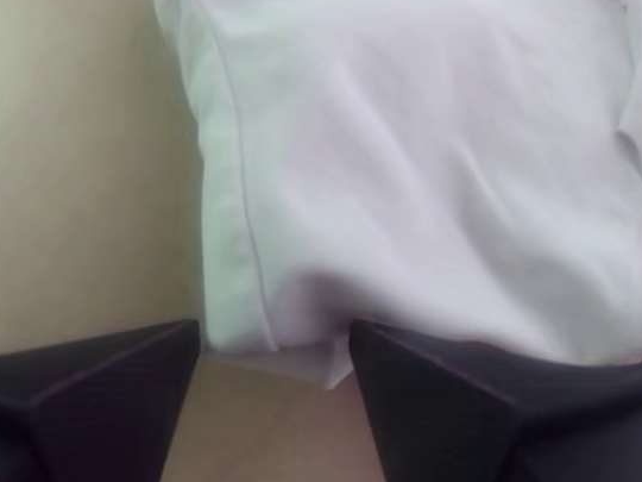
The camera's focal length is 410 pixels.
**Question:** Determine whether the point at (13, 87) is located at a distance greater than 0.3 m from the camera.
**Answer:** no

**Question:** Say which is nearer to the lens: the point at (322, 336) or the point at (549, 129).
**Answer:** the point at (322, 336)

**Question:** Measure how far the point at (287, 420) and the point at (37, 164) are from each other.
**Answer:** approximately 0.145 m

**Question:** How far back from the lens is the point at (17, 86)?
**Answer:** approximately 0.150 m

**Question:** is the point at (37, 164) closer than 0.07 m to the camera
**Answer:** no

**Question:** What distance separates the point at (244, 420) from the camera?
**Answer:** approximately 0.129 m

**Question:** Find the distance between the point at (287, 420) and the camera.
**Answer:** approximately 0.131 m

